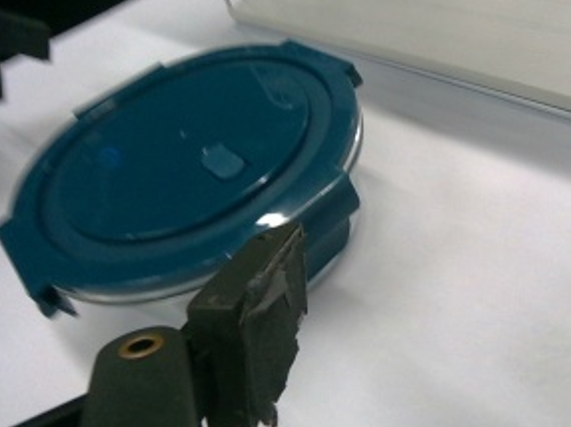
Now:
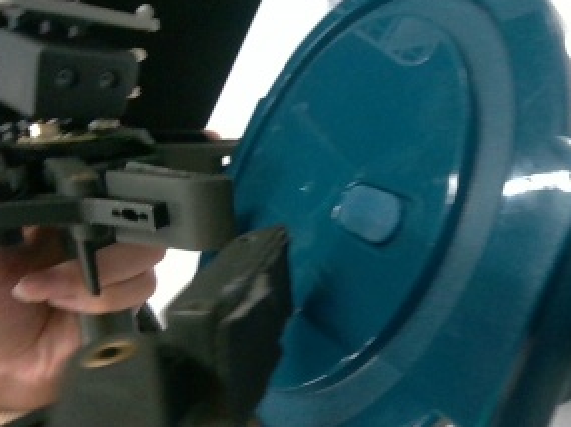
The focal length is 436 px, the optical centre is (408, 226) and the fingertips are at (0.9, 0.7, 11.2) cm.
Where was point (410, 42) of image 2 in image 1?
[282, 89]
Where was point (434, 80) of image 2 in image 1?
[290, 118]
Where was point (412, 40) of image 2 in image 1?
[284, 89]
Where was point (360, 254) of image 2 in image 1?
[205, 181]
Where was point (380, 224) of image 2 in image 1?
[227, 169]
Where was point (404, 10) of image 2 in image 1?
[289, 72]
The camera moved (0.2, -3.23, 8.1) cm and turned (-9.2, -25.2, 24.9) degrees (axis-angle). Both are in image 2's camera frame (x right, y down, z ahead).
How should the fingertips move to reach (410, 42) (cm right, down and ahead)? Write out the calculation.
Same point in image 1: (282, 89)
Lens distortion: small
With the camera's turn undone = (282, 89) rotated by (9.2, 25.2, -24.9) degrees = (409, 45)
Parallax in y = 45 - 42 = 3 px, too small to triangulate
Depth ~ 9.8 cm
Right of the camera = (x - centre x) * depth / focal length = (410 - 408) * 9.8 / 436 = 0.0 cm
Down from the camera = (y - centre y) * depth / focal length = (42 - 226) * 9.8 / 436 = -4.1 cm
From the fingertips = (right, down, depth) - fingertips = (0.0, -4.1, 9.8) - (0.9, 0.7, 11.2) = (-0.9, -4.8, -1.4) cm
Would the fingertips close on that exact spot? no
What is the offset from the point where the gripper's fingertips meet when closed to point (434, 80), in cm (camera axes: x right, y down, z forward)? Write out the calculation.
Same point in image 1: (290, 118)
Lens distortion: small
With the camera's turn undone = (290, 118) rotated by (9.2, 25.2, -24.9) degrees = (429, 67)
Parallax in y = 67 - 80 = -13 px
Pixels from centre = 67 - 226 = -159 px
Depth = (focal length * move down - pixels from centre * move ahead) / parallax = (436 * (-3.23) - (-159) * 8.1) / (-13) = (-1408.28 - (-1287.9)) / (-13) = -120.38 / (-13) = 9.3 cm
Right of the camera = (x - centre x) * depth / focal length = (434 - 408) * 9.3 / 436 = 0.6 cm
Down from the camera = (y - centre y) * depth / focal length = (80 - 226) * 9.3 / 436 = -3.1 cm
From the fingertips = (right, down, depth) - fingertips = (0.6, -3.1, 9.3) - (0.9, 0.7, 11.2) = (-0.3, -3.8, -1.9) cm
Would the fingertips close on that exact spot? no
